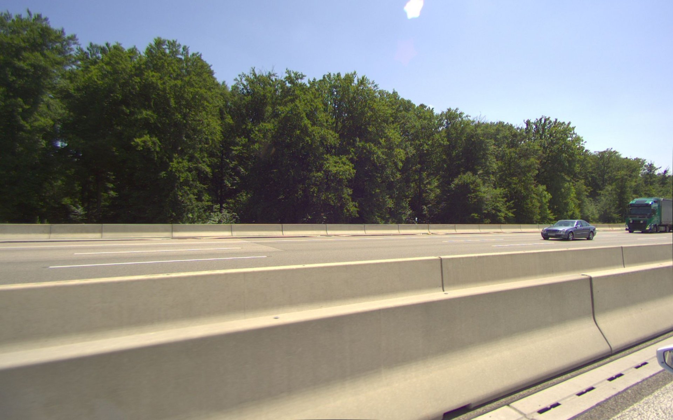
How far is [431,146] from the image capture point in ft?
225

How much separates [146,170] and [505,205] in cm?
6116

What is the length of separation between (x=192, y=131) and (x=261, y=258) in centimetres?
3941

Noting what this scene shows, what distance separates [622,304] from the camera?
439cm

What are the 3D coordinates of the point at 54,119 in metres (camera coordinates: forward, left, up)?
(37.43, 30.87, 9.67)

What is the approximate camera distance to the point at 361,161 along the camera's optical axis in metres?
53.8

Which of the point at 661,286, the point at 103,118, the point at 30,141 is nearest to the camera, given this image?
the point at 661,286

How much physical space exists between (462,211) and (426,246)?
164 feet

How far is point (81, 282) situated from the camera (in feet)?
23.4

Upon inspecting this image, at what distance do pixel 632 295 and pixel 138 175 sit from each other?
45402mm

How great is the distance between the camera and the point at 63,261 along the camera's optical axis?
1012 cm

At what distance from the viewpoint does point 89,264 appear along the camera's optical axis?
31.2 feet

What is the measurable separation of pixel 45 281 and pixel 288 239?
44.3 feet

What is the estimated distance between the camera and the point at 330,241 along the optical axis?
19.6 meters

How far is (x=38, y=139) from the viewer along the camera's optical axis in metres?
35.5

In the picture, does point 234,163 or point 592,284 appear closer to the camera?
point 592,284

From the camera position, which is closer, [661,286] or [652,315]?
[652,315]

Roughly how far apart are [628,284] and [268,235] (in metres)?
20.6

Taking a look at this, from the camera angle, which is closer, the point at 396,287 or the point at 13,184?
the point at 396,287

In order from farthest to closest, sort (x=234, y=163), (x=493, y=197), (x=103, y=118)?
(x=493, y=197), (x=234, y=163), (x=103, y=118)

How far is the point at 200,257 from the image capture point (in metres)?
11.7

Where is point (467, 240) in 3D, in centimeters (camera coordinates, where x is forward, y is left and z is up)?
(2228, -826, -171)

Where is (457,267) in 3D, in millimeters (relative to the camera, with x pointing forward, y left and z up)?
(5456, -1881, -834)
